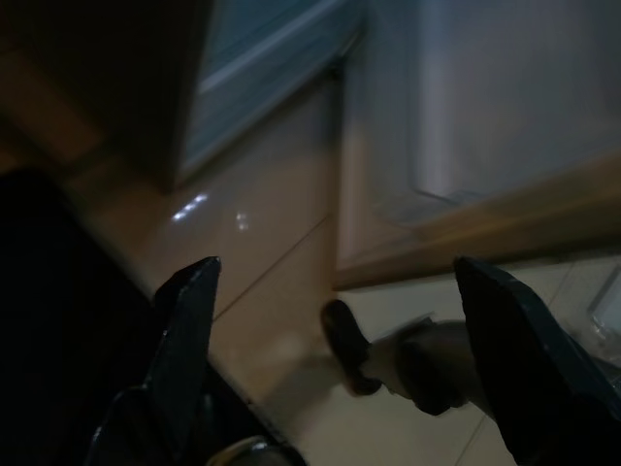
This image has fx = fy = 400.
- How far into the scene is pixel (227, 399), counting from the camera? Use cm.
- 65.1 cm
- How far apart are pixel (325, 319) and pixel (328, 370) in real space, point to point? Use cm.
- 9.6 cm
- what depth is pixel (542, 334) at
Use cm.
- 7.3 cm
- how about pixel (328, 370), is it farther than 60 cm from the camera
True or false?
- true
